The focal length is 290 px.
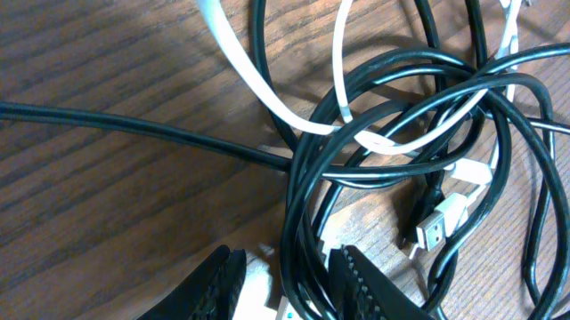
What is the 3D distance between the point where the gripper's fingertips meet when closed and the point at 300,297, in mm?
17

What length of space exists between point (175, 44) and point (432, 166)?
0.334 ft

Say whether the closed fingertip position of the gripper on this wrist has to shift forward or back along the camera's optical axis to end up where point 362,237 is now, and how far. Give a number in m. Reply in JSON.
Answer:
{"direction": "forward", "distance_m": 0.028}

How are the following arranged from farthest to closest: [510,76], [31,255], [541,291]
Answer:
[541,291], [510,76], [31,255]

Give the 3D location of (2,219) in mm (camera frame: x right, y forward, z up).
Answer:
(-81, 81, -17)

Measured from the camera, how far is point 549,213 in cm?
16.8

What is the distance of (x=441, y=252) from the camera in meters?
0.13

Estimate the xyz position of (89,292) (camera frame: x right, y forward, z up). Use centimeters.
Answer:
(-6.2, 8.9, -4.1)

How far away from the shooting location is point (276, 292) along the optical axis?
0.359 feet

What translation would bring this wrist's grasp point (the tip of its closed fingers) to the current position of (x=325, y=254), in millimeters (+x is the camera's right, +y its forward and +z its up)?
(16, 20, -4)

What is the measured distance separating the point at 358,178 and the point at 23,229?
0.10 meters

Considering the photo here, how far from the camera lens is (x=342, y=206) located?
0.391ft

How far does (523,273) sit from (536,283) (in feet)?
0.05

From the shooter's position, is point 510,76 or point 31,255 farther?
point 510,76

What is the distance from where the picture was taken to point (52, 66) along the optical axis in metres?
0.08

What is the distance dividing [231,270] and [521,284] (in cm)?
17.2

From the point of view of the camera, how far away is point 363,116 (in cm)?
9.6

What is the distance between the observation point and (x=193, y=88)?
9.8cm

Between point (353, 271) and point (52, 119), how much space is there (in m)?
0.10

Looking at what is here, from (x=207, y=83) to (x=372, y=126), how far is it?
0.224 feet

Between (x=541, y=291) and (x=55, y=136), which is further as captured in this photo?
(x=541, y=291)

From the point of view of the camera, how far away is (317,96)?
0.11 m

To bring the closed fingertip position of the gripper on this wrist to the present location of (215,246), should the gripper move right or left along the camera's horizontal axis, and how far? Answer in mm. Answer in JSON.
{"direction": "left", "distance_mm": 24}

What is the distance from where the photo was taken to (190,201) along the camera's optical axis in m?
0.10

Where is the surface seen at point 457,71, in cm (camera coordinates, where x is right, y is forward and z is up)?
(7.2, 12.1, 3.8)

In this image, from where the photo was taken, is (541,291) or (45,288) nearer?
(45,288)

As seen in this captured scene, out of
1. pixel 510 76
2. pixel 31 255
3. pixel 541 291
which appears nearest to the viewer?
pixel 31 255
